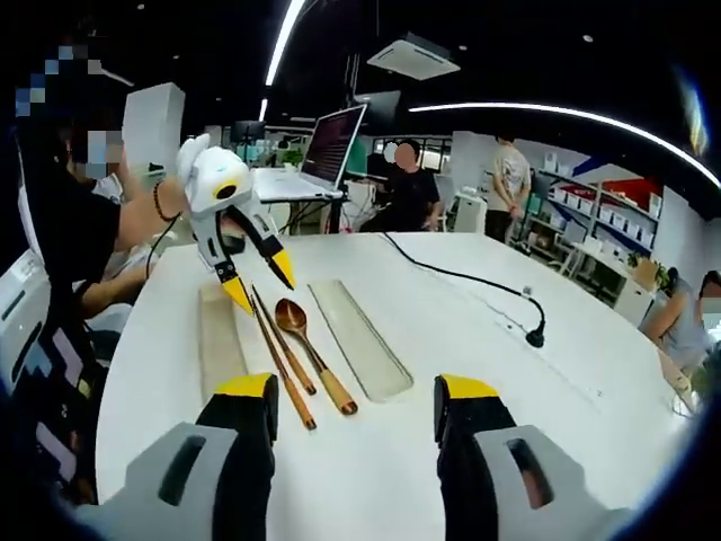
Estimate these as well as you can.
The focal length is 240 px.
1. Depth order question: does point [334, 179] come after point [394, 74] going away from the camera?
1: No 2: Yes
1
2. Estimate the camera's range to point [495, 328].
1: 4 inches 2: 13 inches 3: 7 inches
2
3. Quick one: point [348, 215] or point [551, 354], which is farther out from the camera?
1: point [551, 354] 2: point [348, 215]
2
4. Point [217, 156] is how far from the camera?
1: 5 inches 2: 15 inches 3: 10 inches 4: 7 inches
4
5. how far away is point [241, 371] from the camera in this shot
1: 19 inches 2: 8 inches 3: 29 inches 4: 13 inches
2
